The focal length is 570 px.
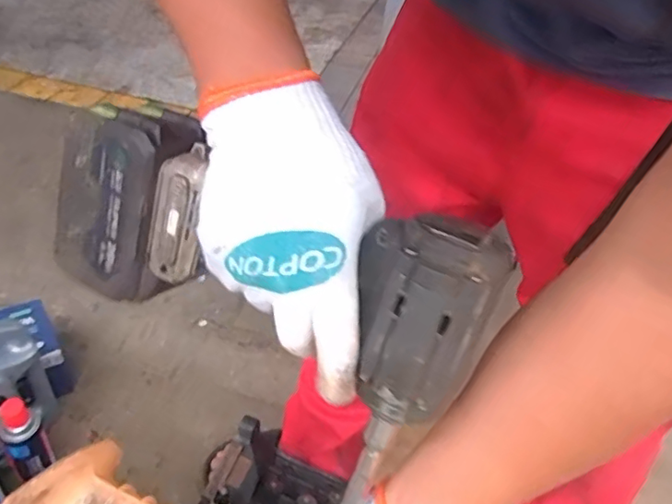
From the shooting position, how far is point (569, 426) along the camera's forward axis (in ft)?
0.989

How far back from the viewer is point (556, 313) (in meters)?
0.313

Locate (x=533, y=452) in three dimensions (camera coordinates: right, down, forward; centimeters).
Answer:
(10.6, 11.0, 31.5)

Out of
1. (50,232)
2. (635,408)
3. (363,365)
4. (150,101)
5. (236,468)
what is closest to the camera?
(635,408)

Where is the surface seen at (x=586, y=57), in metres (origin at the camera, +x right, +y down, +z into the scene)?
(0.198, -0.153, 0.475)

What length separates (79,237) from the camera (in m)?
0.364

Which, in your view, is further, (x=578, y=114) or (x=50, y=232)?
(x=50, y=232)

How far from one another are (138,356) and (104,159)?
85.8 cm

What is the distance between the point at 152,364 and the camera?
1108 millimetres

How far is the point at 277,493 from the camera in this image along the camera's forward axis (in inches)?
27.02

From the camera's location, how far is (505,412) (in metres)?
0.323

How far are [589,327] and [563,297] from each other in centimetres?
2.3

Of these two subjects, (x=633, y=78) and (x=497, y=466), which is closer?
(x=497, y=466)

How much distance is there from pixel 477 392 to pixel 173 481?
75.7 centimetres

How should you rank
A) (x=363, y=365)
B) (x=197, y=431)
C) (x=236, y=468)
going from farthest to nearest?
(x=197, y=431), (x=236, y=468), (x=363, y=365)

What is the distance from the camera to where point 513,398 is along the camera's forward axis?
320 mm

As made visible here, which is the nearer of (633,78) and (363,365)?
(363,365)

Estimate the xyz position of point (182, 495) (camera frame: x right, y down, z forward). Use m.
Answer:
(-0.256, 0.405, 0.921)

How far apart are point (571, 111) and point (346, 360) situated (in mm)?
325

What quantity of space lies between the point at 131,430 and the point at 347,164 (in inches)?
34.18

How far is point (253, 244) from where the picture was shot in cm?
30.0

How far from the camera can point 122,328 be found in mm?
1150

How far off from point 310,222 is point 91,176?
14.5cm
